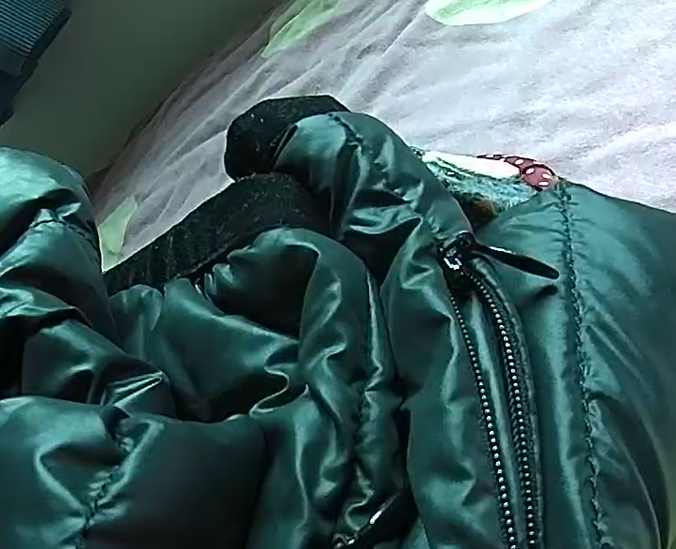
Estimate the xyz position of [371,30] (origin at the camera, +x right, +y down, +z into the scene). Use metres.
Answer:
(0.026, -0.175, 0.386)

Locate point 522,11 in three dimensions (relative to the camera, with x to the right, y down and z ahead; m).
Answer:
(0.096, -0.141, 0.271)

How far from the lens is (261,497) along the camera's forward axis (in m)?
0.089

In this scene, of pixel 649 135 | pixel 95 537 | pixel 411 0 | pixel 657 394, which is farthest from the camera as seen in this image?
pixel 411 0

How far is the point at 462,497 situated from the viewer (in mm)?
80

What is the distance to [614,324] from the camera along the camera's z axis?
9.9cm

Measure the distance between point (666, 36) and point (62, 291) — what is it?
0.229 metres

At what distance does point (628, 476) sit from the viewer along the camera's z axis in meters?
0.083

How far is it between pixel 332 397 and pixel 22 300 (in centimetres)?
6.4

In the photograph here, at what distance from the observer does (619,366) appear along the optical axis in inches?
3.70

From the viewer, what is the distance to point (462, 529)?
0.254 feet

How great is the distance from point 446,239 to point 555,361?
0.034 meters

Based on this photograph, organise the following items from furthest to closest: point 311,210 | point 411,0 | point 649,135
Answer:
point 411,0 → point 649,135 → point 311,210

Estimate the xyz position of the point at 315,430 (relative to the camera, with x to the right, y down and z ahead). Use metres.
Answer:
(-0.004, 0.026, 0.094)

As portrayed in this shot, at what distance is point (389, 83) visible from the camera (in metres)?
0.331

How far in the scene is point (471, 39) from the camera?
0.958 ft

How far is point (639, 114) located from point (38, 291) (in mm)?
196

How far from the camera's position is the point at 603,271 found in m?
0.105

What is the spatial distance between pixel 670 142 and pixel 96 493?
191mm

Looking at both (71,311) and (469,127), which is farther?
(469,127)

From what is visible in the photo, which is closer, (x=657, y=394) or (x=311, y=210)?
(x=657, y=394)

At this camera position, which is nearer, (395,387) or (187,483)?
(187,483)

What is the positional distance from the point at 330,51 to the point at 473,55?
6.48 inches
